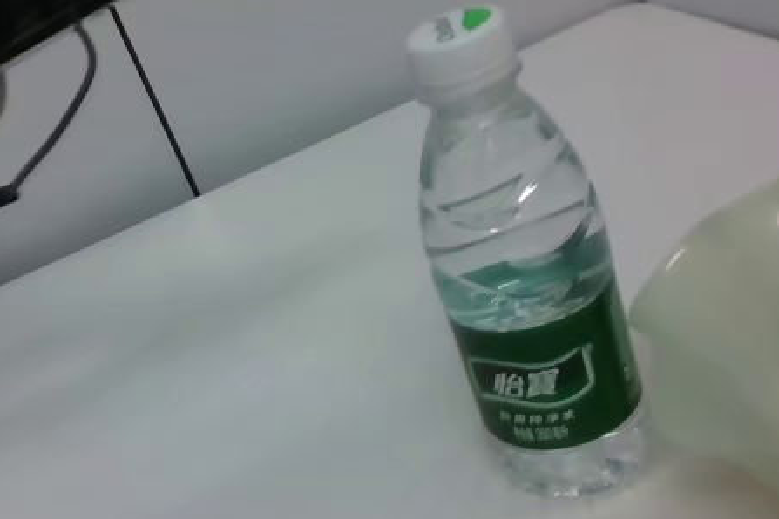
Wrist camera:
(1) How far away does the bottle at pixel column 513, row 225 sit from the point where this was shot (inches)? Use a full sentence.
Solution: In this image, the depth of the bottle at pixel column 513, row 225 is roughly 13.1 inches.
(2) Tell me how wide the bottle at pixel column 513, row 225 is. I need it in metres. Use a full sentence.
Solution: To grasp the bottle at pixel column 513, row 225, the gripper must open about 0.057 metres.
